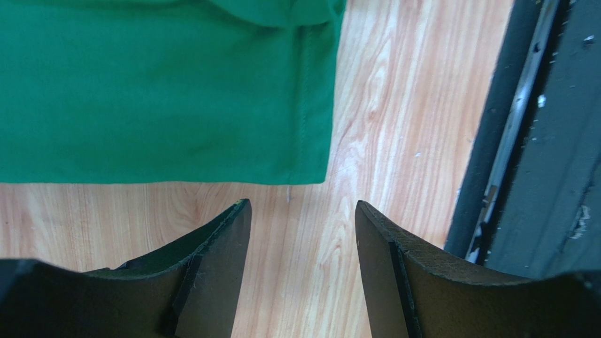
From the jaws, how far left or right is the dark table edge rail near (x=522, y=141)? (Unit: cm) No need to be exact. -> right by 15 cm
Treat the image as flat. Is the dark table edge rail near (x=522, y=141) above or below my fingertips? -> above
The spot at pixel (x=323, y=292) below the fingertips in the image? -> yes
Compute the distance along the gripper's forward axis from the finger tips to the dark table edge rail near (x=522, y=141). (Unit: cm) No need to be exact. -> 7 cm
